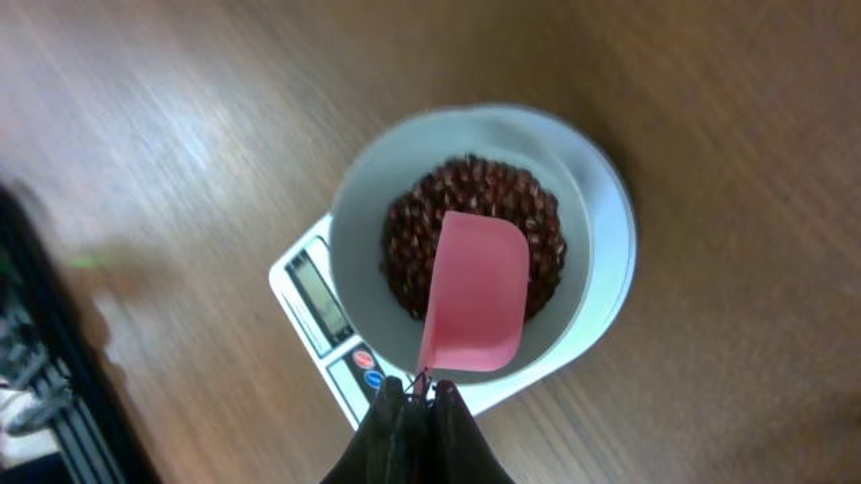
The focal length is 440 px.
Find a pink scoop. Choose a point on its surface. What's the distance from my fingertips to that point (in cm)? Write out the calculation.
Where the fingertips would meet: at (425, 401), depth ≈ 9.5 cm
Pink scoop: at (474, 296), depth ≈ 11.9 cm
Ahead = object depth - fingertip depth = 11.9 - 9.5 = 2.4 cm
Right of the fingertips ≈ 1.3 cm
Down from the fingertips ≈ -2.0 cm
Total distance = √(ahead² + right² + down²) = √(2.4² + 1.3² + (-2.0)²) = 3.4 cm
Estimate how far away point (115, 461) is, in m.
0.38
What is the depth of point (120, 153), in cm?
38.4
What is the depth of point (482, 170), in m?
0.22
